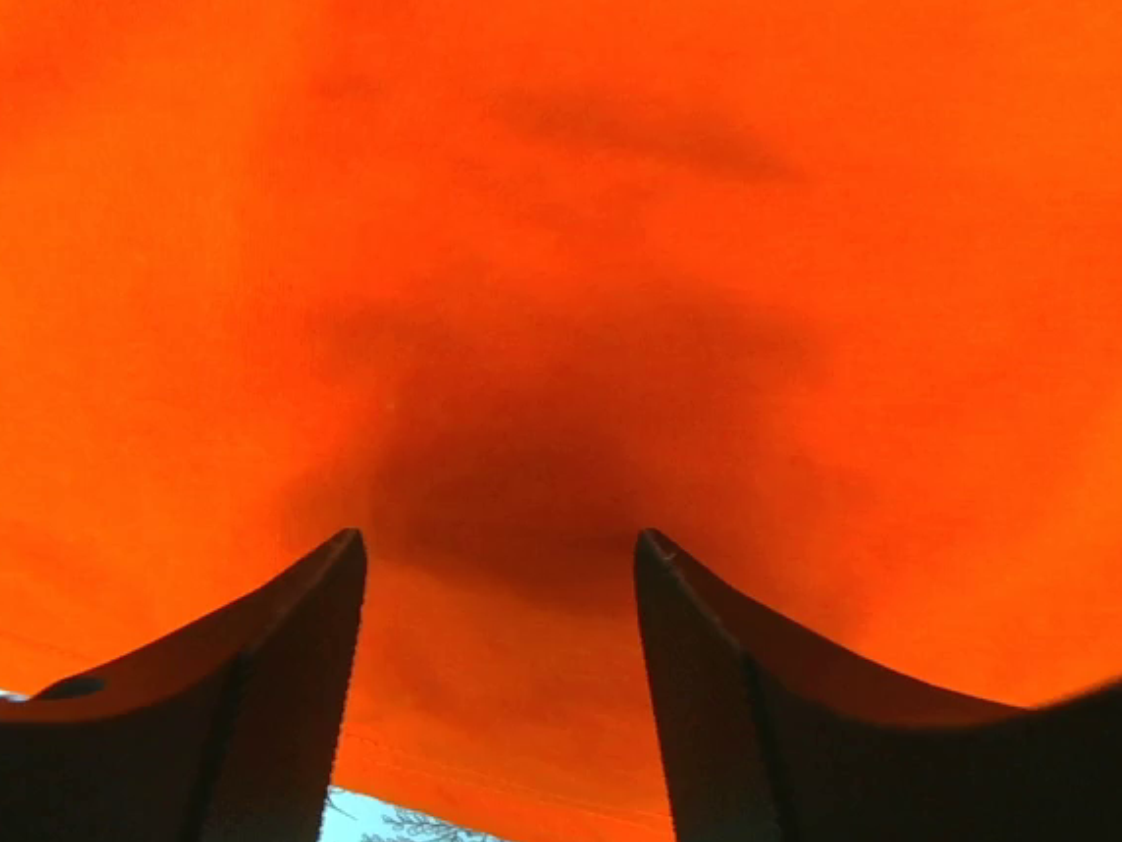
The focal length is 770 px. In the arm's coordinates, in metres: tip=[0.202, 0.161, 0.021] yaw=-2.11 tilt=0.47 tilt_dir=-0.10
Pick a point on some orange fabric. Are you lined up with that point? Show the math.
Orange fabric: at (497, 271)
Going straight down, the gripper lands at: (507, 524)
Error right in the image ≈ -0.002 m
Error up in the image ≈ 0.051 m
Image right, in the arm's axes = (cos(yaw), sin(yaw)) = (cos(-2.11), sin(-2.11)) = (-0.513, -0.858)
Image up, in the arm's axes = (-sin(yaw), cos(yaw)) = (0.858, -0.513)
Move = error right * image right + error up * image up = -0.002 * (-0.513, -0.858) + 0.051 * (0.858, -0.513) = (0.045, -0.024) m
Goal = tip + move = (0.202, 0.161) + (0.045, -0.024) = (0.247, 0.137) m
Distance to move = sqrt(0.045^2 + (-0.024)^2) = 0.051 m
Lined up (within 0.02 m)? 0.051 >= 0.02, so no
